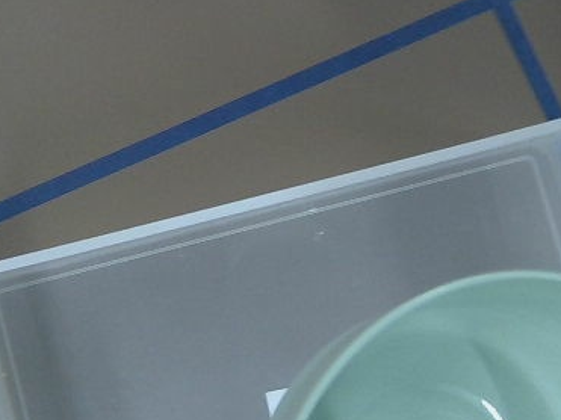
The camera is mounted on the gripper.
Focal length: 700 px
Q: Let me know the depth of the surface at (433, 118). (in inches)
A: 14.7 in
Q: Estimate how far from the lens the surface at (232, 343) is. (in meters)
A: 0.365 m
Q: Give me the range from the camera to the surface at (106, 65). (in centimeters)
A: 35.8 cm
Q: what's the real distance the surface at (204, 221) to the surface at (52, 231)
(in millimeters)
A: 130 mm
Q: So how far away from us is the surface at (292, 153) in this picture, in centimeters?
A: 36.7 cm
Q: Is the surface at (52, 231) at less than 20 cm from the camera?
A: nope
